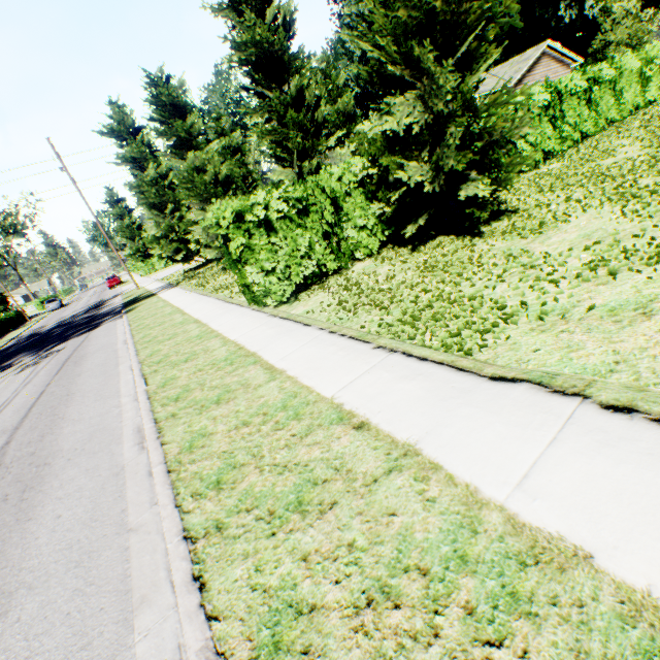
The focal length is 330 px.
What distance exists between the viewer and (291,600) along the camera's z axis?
2162 millimetres

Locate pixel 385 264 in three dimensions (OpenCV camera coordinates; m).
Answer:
(1.50, -1.78, 8.98)

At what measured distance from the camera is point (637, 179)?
7820 millimetres

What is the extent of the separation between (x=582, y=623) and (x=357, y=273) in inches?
311

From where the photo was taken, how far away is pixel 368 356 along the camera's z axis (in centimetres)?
466

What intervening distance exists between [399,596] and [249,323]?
6835 mm

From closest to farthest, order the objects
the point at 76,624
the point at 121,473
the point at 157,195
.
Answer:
the point at 76,624
the point at 121,473
the point at 157,195

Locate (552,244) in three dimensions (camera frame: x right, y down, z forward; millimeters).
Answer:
(4175, -1598, 6199)

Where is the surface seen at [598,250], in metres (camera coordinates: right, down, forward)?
(4.36, -1.30, 5.35)

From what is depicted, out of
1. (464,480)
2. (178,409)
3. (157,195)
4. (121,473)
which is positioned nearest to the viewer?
(464,480)

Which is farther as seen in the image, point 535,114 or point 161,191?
point 161,191

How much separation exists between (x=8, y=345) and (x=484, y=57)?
1330 inches

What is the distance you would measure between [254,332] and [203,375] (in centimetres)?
161

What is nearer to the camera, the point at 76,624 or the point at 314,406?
the point at 76,624

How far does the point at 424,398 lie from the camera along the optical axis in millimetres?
3473

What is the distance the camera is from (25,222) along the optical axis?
65.8 metres

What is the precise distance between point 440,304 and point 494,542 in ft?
12.5

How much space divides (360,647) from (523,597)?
93cm

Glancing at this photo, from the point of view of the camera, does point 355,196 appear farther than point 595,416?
Yes

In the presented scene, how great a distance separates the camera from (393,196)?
8359 millimetres

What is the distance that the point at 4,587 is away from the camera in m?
3.29

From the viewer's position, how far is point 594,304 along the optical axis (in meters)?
3.96

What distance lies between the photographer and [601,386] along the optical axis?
2828 mm
